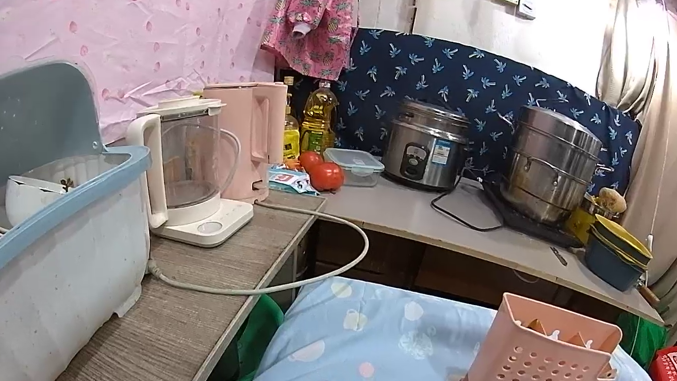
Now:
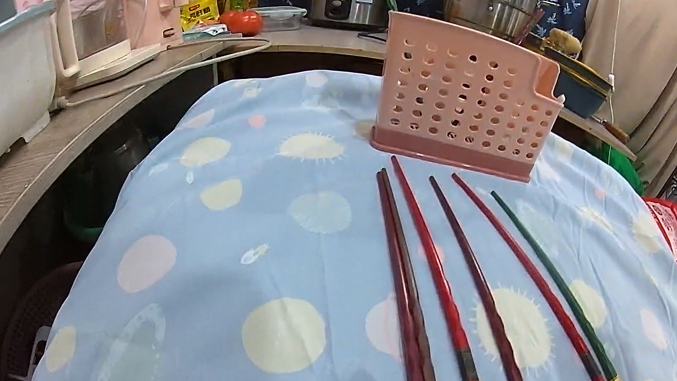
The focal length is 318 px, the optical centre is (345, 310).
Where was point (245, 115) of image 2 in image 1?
[353, 354]
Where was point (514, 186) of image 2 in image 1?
out of view
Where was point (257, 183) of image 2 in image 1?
out of view
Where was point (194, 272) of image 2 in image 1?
out of view
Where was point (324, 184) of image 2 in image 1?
out of view
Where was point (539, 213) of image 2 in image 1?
out of view
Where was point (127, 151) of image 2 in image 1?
hidden
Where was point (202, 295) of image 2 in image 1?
out of view
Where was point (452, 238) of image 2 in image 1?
out of view
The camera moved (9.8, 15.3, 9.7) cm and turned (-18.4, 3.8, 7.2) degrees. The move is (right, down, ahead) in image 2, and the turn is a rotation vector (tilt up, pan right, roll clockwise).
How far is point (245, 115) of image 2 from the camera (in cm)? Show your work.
Same point in image 1: (353, 354)
Lens distortion: too large to triangulate
Depth by eye ~ 30.3 cm
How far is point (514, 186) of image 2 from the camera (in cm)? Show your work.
Same point in image 1: out of view, so can't triangulate
Depth by eye ~ 28.2 cm
